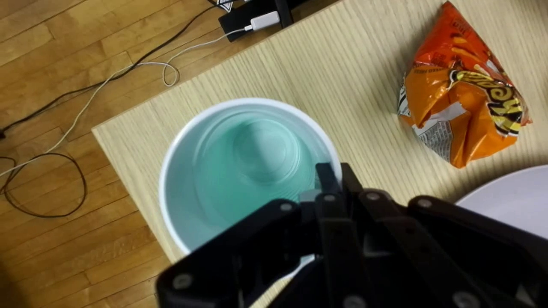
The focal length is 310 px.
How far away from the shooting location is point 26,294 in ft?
3.489

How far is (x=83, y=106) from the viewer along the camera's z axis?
0.950m

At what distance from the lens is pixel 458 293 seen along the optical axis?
0.071 meters

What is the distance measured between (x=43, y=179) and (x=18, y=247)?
10.11 inches

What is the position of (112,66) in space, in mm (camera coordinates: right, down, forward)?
(-484, -258, 930)

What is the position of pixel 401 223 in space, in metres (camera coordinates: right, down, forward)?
(0.041, 0.023, 0.102)

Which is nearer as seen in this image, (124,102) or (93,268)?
(124,102)

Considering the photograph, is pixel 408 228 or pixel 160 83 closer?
pixel 408 228

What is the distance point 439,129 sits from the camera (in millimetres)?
222

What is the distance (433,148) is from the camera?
232 mm

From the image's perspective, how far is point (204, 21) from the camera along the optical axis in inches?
35.91

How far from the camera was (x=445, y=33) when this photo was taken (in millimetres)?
228

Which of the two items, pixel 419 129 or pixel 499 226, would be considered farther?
pixel 419 129

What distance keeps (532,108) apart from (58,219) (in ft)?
3.979

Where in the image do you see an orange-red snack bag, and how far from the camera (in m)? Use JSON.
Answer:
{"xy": [467, 98], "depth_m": 0.210}

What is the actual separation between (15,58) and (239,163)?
1.066 meters

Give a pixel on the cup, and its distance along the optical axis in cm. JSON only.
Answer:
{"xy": [205, 171], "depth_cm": 19.3}

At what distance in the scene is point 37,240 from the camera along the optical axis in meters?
1.029

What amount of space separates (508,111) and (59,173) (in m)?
1.147
